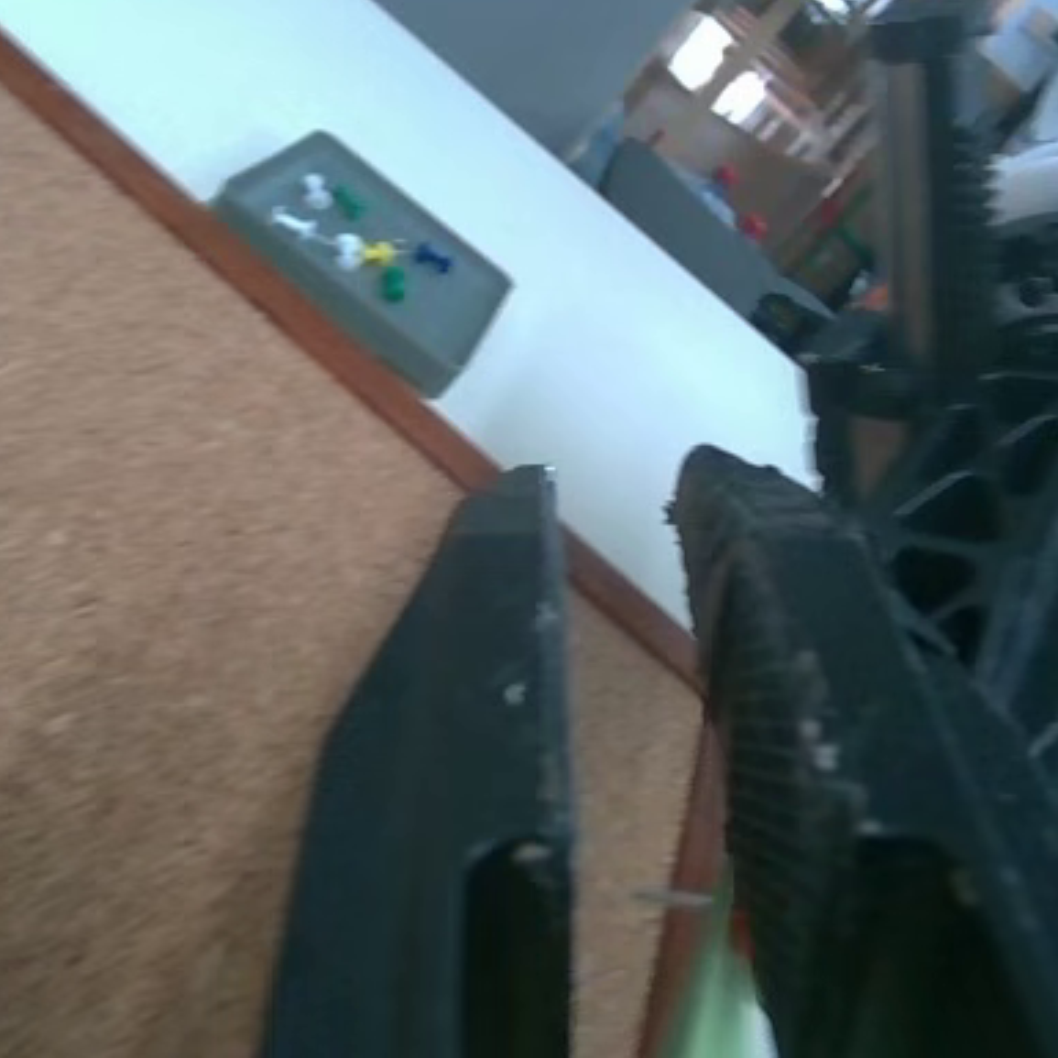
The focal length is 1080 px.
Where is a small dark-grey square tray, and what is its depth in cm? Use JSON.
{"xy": [454, 311], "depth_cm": 35.9}
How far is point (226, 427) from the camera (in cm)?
23.0
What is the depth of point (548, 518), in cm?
8.3
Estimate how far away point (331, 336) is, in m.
0.281
